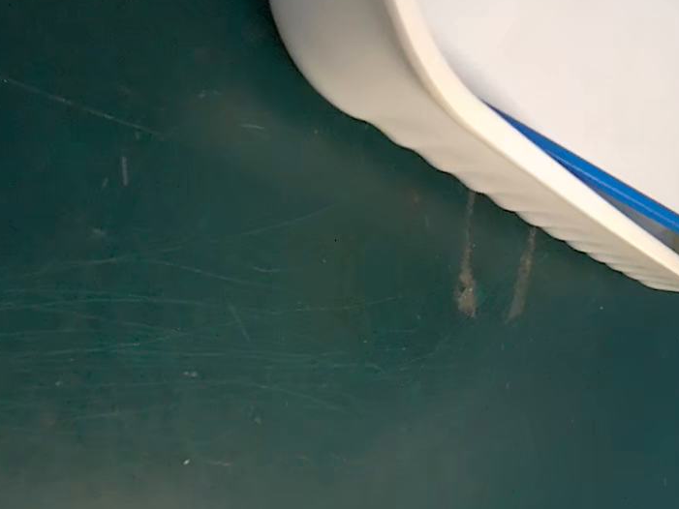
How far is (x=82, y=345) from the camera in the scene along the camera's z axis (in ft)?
0.596

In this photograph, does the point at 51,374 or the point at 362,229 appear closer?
the point at 51,374

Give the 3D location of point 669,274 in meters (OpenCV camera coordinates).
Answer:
(0.155, 0.010, 0.280)

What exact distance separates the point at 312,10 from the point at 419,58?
0.039 metres

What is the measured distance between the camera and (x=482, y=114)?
0.174 metres

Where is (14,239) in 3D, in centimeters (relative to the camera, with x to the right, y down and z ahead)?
(-7.3, -0.3, 17.2)

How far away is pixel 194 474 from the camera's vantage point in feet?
0.659

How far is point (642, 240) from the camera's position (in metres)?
0.242

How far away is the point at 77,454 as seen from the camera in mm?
182

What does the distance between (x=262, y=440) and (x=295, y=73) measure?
11.0 cm

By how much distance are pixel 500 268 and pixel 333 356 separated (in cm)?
10.0

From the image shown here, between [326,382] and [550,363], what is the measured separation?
0.144m

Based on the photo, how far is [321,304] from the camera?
0.228 m

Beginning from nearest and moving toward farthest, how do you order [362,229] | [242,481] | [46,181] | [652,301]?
[46,181], [242,481], [362,229], [652,301]

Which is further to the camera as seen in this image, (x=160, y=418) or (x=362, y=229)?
(x=362, y=229)

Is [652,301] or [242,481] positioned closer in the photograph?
[242,481]

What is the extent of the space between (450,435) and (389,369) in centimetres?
4.8

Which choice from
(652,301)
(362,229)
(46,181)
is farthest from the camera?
(652,301)

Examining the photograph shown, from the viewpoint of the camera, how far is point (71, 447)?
0.591 feet

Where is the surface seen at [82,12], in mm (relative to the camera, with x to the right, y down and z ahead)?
(-60, -56, 179)

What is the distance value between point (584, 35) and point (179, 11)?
0.134 meters

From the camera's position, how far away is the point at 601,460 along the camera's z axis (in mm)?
361

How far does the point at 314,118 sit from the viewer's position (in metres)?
0.224
